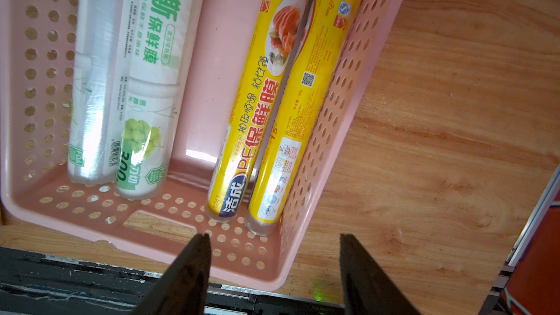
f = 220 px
How far ahead of the fingertips, along the gripper's axis, is the basket located at (36, 70)? 111 millimetres
I need to center on the basket located at (36, 70). Shift left or right? left
Homework: in the wrist camera image, how far above or below the gripper axis is the basket located at (36, 70)? up by 47 millimetres
